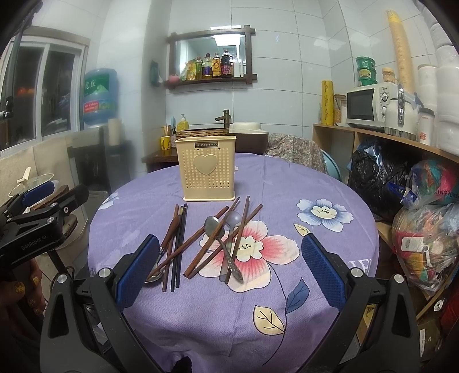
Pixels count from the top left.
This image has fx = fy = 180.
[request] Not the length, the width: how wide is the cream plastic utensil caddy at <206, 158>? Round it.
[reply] approximately 13 centimeters
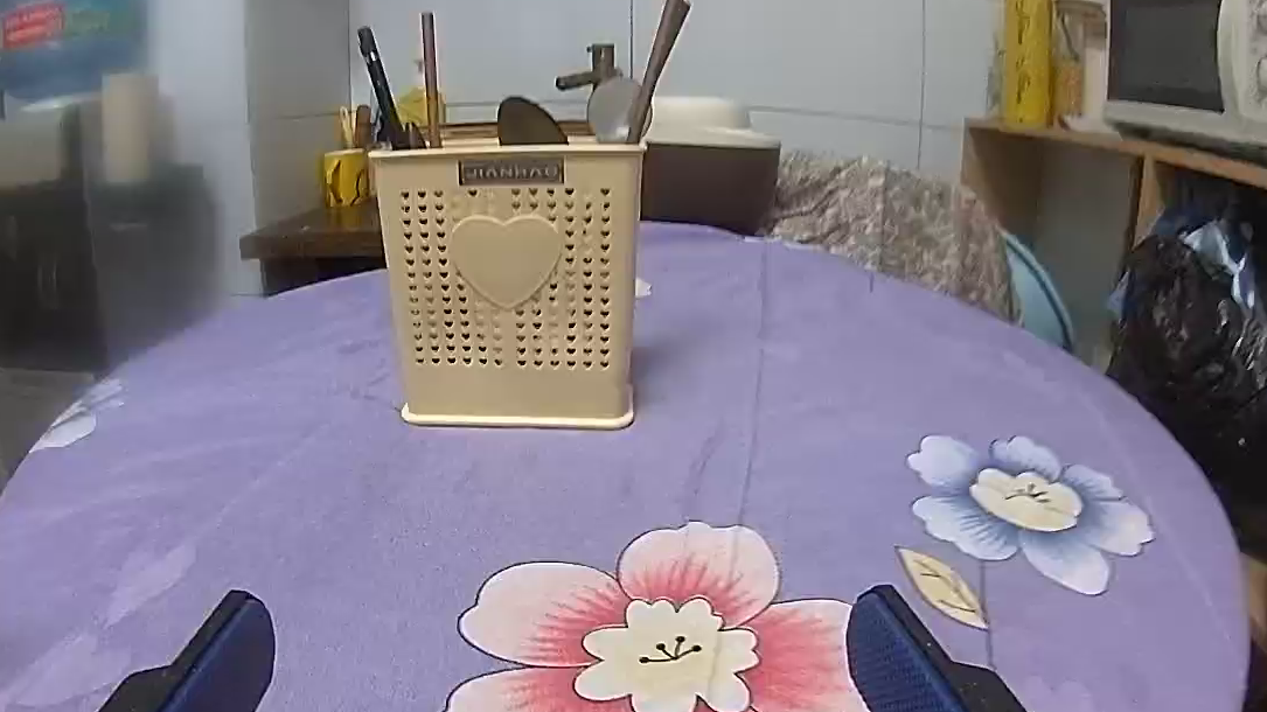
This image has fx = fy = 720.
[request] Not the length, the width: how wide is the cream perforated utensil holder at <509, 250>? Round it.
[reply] approximately 13 centimeters
